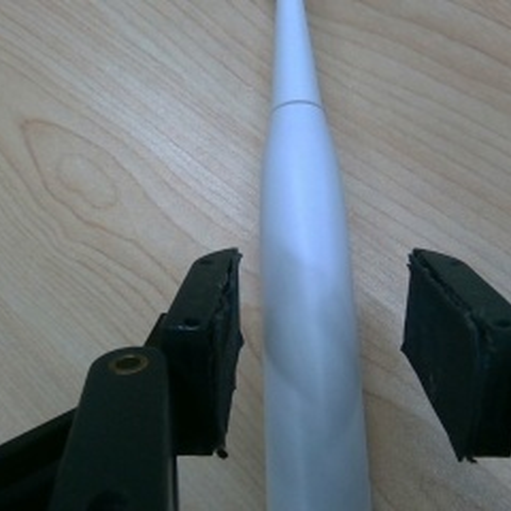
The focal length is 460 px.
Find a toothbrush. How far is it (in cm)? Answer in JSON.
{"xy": [297, 179], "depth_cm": 13.0}
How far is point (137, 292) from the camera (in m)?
0.14
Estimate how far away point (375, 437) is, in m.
0.13
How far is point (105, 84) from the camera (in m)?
0.16
